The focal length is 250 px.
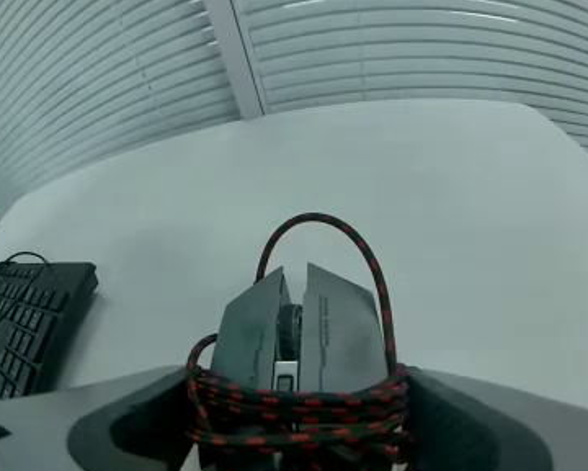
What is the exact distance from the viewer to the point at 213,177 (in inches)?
10.40

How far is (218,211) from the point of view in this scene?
224mm

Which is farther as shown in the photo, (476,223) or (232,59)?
(232,59)

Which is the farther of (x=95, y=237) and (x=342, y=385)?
(x=95, y=237)

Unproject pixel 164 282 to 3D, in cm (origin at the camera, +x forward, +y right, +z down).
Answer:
(18.1, -10.4, 3.7)

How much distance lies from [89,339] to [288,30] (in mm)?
416

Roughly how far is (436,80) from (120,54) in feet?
1.615

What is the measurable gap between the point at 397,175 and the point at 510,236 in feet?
0.359

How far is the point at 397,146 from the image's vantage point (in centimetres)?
24.5

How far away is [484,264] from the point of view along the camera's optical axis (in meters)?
0.149

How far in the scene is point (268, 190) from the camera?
231 mm

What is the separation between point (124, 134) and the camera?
392 mm

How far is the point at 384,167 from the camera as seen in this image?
22.7 cm

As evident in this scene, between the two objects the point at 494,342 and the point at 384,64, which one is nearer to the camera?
the point at 494,342

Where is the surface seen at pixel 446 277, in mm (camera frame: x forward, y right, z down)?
(149, 103, 28)

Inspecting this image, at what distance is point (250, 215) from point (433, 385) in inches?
7.08

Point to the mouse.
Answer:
(301,352)

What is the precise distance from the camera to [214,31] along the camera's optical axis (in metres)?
0.275
